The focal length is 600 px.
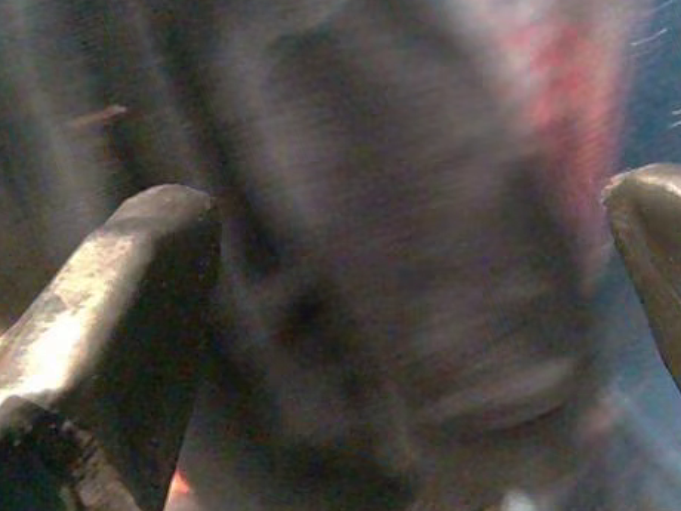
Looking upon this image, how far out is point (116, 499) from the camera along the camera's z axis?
66 mm

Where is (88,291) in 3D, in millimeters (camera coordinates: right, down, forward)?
(-27, 4, 66)

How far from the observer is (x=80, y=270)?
6.9cm

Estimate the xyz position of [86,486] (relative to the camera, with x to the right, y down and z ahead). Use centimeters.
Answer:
(-2.5, 2.3, 6.3)

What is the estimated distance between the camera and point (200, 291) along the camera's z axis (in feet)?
0.286

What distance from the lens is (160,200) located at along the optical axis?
8.4 cm

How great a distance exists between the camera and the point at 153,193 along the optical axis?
0.087m

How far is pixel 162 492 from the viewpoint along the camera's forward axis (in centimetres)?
7.5

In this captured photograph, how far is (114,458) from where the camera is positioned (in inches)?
2.49

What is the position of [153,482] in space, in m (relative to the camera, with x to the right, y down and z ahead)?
(-0.021, 0.026, 0.071)

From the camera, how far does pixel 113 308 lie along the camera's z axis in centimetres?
6.5

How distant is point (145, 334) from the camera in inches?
2.73
